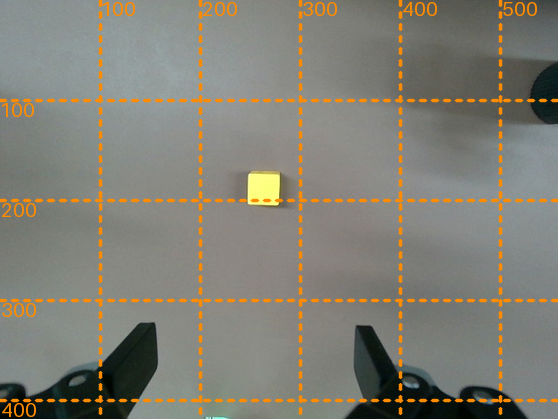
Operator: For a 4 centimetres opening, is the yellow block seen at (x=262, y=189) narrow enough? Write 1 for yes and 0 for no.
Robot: 0
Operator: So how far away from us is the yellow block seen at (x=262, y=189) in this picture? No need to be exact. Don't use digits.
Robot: Fifty-three centimetres
